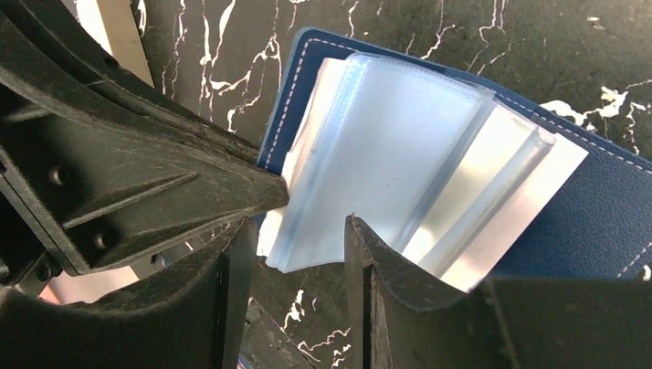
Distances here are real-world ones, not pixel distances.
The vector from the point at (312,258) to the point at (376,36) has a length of 10.6 cm.
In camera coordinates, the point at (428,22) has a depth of 16.8 cm.
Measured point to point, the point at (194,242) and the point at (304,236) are 21.0 cm apart.
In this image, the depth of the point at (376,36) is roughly 18.4 cm.
